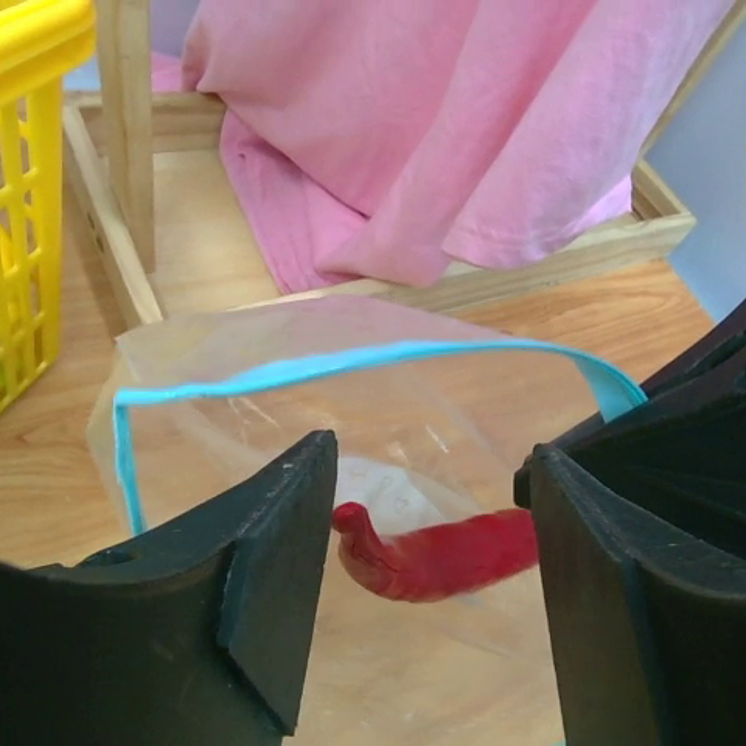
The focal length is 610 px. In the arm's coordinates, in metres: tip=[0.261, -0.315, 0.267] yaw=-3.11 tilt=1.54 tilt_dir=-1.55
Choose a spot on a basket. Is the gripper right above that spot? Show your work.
Basket: pixel (2, 55)
Where the gripper would land: (285, 671)
Offset right in the image ≈ -0.149 m
Offset up in the image ≈ 0.125 m
Image right, in the arm's axes = (cos(yaw), sin(yaw)) = (cos(-3.11), sin(-3.11)) = (-1.000, -0.032)
Image up, in the arm's axes = (-sin(yaw), cos(yaw)) = (0.032, -1.000)
Move = offset right × image right + offset up × image up = -0.149 × (-1.000, -0.032) + 0.125 × (0.032, -1.000) = (0.153, -0.120) m
New position = tip + move = (0.261, -0.315) + (0.153, -0.120) = (0.414, -0.435) m
Length of the move = √(0.153² + (-0.120)²) = 0.194 m
Lined up (within 0.02 m)? 0.194 ≥ 0.02, so no
